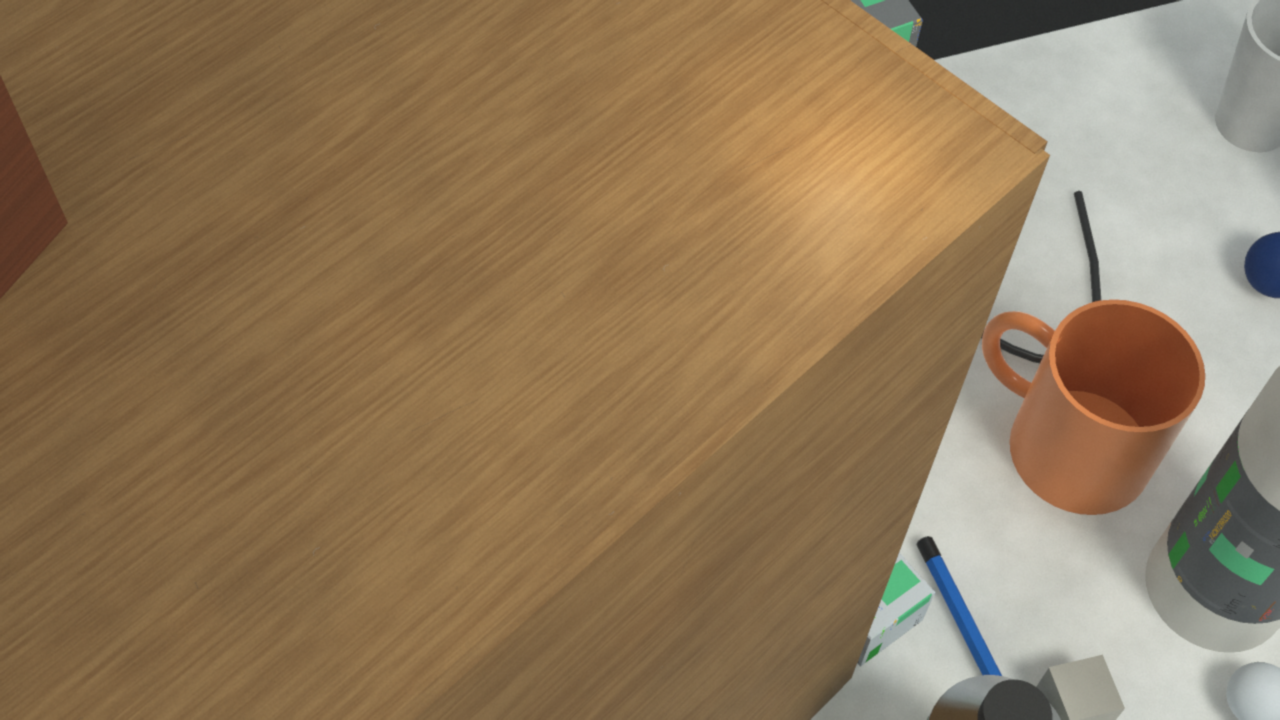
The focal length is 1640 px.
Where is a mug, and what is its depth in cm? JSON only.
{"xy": [1111, 381], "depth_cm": 93.2}
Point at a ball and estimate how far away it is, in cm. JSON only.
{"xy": [1255, 692], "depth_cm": 82.7}
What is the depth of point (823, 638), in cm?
72.4
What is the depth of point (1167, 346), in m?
0.88
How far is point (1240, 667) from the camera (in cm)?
84.6
